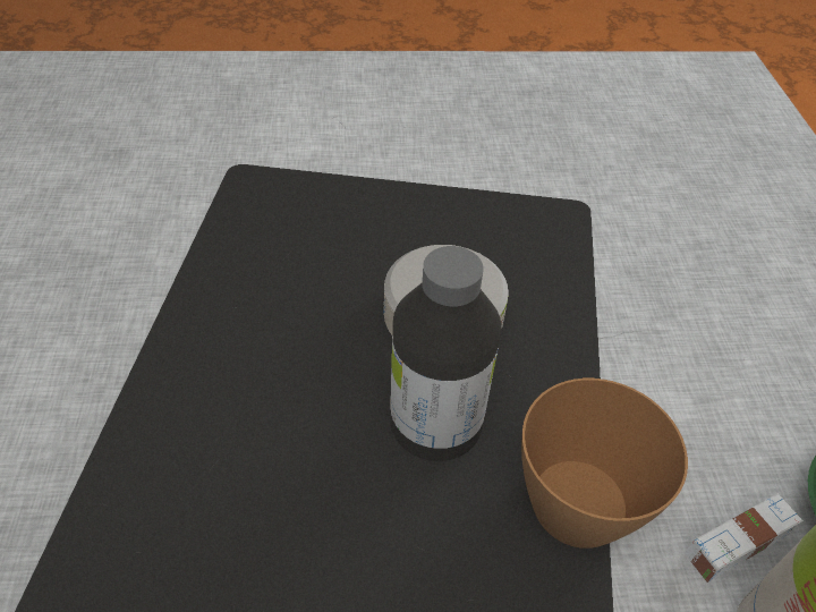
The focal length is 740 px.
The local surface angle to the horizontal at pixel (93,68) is 0 deg.
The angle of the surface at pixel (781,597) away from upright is 0 deg.
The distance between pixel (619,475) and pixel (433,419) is 0.118 m.
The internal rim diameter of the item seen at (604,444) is 0.083 m.
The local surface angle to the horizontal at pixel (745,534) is 0 deg.
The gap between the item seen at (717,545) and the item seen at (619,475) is 0.029 m.
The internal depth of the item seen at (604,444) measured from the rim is 0.063 m.
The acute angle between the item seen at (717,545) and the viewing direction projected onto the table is 61 deg.
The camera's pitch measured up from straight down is 42 deg.
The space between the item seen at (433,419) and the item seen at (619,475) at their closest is 0.027 m.
